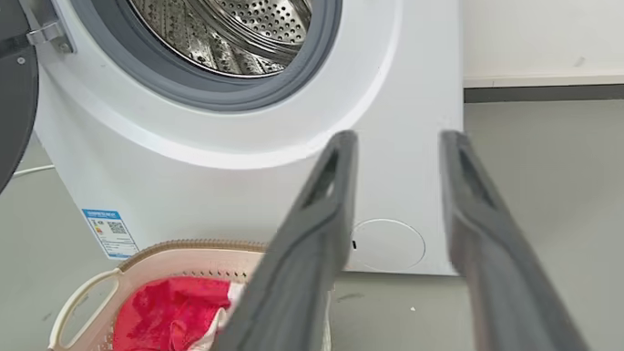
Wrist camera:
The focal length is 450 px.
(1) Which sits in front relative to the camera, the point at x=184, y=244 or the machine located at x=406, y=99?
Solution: The machine located at x=406, y=99
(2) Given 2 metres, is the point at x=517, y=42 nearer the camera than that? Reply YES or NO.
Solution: YES
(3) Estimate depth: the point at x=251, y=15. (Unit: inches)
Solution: 34.5 inches
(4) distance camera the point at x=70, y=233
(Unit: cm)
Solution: 101.6 centimetres
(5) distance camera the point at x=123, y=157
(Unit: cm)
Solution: 69.7 centimetres
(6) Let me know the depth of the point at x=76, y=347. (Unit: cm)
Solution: 60.1 centimetres
